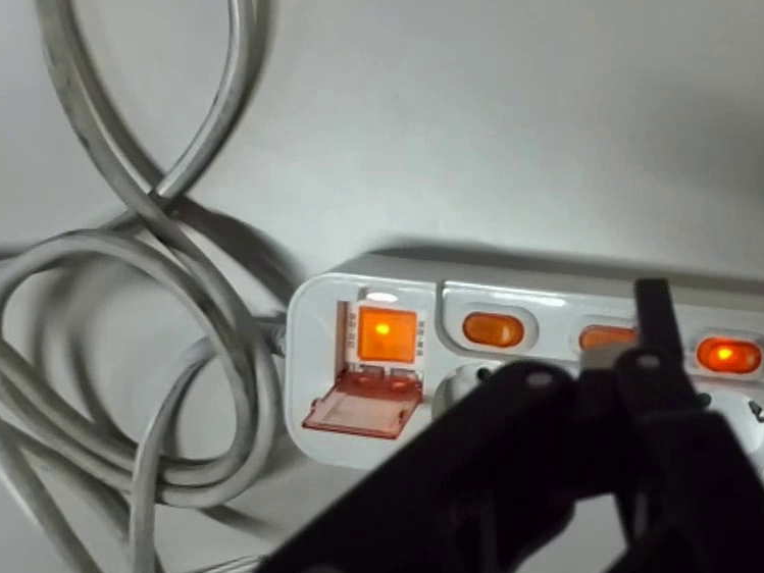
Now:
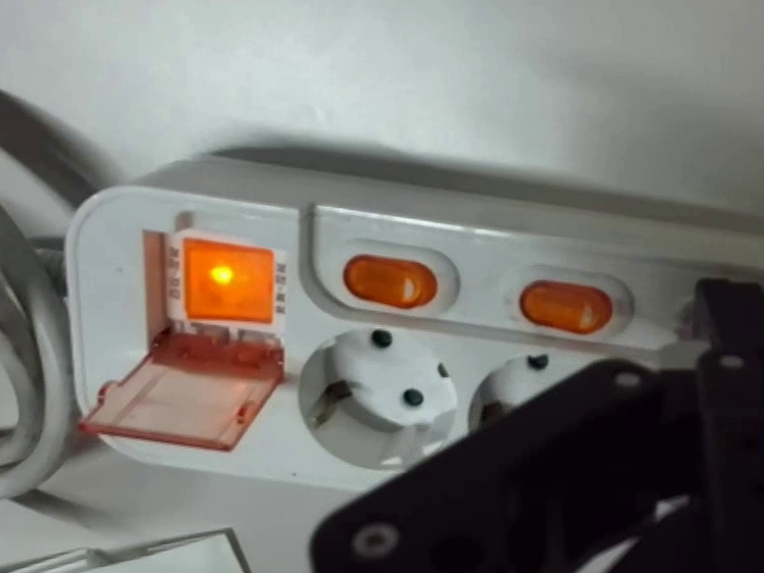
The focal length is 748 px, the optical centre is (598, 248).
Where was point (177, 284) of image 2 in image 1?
[353, 338]
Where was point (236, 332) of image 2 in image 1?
[389, 370]
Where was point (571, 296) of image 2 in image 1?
[614, 335]
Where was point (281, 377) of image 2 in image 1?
[420, 399]
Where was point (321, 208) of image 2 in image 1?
[448, 283]
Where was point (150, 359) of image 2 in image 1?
[335, 388]
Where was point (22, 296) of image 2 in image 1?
[249, 352]
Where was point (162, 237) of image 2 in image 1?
[346, 305]
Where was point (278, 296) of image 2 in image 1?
[419, 343]
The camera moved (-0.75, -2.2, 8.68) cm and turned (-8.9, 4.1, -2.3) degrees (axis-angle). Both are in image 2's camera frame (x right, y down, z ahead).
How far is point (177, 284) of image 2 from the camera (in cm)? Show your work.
In image 1: (353, 338)
Lens distortion: small
With the camera's turn undone = (353, 338) rotated by (8.9, -4.1, 2.3) degrees = (293, 211)
Parallax in x = 293 - 177 = 116 px
Pixels from centre = 293 - 598 = -305 px
Depth = (focal length * move right - pixels from centre * move ahead) / parallax = (748 * (-0.75) - (-305) * 8.68) / 116 = (-561 - (-2647.4)) / 116 = 2086.4 / 116 = 18.0 cm
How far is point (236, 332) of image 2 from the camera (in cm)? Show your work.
In image 1: (389, 370)
Lens distortion: small
With the camera's turn undone = (389, 370) rotated by (8.9, -4.1, 2.3) degrees = (330, 245)
Parallax in x = 330 - 236 = 94 px
Pixels from centre = 330 - 598 = -268 px
Depth = (focal length * move right - pixels from centre * move ahead) / parallax = (748 * (-0.75) - (-268) * 8.68) / 94 = (-561 - (-2326.24)) / 94 = 1765.24 / 94 = 18.8 cm
